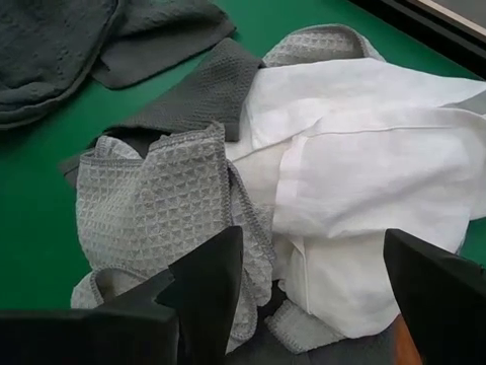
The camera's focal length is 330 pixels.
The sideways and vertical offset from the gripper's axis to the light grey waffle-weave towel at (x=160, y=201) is 8.4 centimeters left and 2.0 centimeters down.
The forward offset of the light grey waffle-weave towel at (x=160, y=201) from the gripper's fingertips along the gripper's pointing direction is 8.2 centimeters.
